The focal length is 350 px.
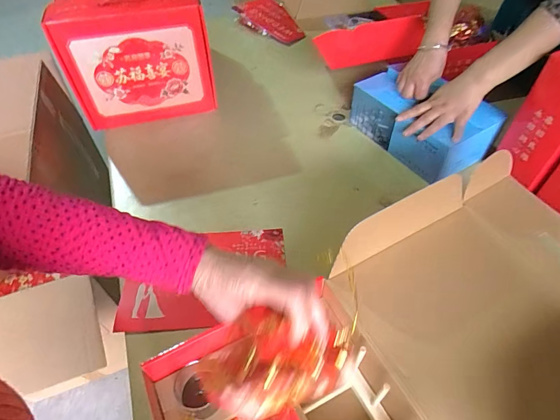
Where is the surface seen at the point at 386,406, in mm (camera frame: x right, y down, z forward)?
(144, 267, 479)

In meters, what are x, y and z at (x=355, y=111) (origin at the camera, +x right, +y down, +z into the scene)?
(0.193, -0.253, 0.904)

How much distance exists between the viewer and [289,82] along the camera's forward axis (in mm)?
1047

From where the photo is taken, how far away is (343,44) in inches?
36.28

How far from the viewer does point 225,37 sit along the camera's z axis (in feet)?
4.167

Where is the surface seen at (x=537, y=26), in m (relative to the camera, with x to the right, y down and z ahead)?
(0.462, -0.330, 0.635)

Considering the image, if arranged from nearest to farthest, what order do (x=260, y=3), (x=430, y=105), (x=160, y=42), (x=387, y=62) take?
(x=430, y=105), (x=160, y=42), (x=387, y=62), (x=260, y=3)

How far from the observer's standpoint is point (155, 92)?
89.6 centimetres

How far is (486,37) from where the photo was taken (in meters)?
1.034

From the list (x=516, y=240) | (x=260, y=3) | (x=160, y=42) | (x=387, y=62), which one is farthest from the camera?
(x=260, y=3)

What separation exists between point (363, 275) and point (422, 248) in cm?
10.4

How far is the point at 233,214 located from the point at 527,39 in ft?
2.148

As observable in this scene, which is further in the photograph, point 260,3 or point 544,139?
point 260,3

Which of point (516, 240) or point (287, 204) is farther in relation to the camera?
point (287, 204)

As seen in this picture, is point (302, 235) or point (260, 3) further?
point (260, 3)

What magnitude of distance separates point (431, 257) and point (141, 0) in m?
0.801

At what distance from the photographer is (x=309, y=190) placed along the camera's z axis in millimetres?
796

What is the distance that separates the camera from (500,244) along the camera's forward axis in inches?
21.19

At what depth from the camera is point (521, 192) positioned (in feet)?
1.927

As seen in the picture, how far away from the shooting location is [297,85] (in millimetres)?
1036

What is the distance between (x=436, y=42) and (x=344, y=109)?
11.23 inches

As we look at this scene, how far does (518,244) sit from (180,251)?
1.628ft

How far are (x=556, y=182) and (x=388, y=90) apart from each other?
0.392 meters
